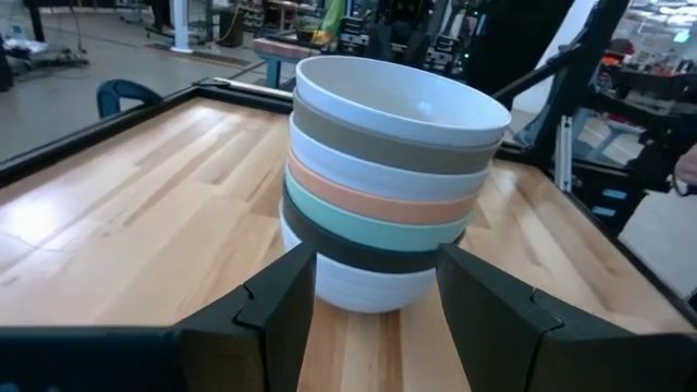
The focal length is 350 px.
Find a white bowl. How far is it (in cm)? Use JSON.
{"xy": [381, 180], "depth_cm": 19.1}
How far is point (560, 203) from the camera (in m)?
0.593
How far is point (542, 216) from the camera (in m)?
0.537
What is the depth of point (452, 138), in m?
0.182
